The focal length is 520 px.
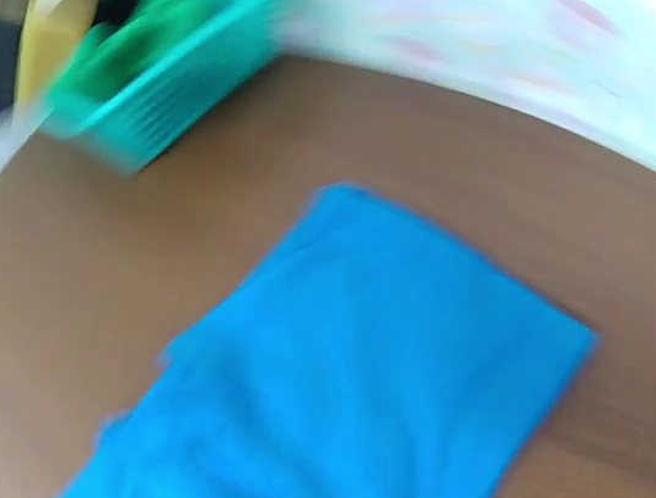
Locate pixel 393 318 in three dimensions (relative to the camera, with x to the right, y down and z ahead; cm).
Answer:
(4.4, 4.7, 34.3)

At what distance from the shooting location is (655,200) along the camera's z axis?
37.0 cm

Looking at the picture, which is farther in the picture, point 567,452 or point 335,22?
point 335,22

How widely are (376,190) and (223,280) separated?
0.456 feet

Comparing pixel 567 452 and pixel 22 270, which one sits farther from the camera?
pixel 22 270

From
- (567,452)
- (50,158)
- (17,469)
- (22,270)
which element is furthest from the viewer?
(50,158)

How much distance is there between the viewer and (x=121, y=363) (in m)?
0.358

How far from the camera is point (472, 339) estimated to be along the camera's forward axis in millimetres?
325

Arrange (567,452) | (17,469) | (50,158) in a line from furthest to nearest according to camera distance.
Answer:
(50,158) → (17,469) → (567,452)

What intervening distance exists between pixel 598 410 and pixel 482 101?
29.8cm

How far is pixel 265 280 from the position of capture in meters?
0.376

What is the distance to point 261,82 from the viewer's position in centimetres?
51.6

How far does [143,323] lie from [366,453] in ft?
0.646

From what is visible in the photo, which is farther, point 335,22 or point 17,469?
point 335,22

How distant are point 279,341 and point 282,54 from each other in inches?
13.47

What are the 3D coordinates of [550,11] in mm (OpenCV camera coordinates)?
(189, -219, 385)

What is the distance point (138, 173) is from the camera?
46.9 centimetres

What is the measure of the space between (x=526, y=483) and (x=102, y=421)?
0.295m

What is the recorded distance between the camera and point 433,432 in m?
0.295

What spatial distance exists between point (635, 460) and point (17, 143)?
28.70 inches

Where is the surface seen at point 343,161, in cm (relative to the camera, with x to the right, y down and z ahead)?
(1.2, -7.4, 43.3)

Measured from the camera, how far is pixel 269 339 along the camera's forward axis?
0.348 m

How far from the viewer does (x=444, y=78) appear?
0.506 metres
